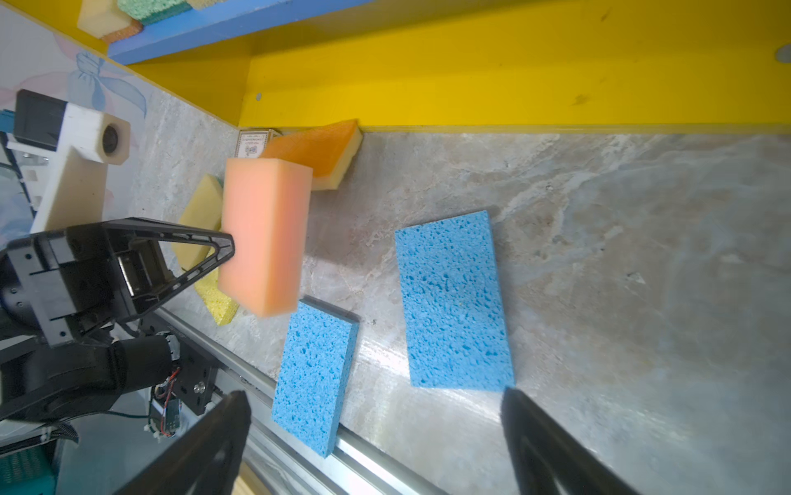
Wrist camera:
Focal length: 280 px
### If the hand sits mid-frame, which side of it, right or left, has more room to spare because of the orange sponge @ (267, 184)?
right

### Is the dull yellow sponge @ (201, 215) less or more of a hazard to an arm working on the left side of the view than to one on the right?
more

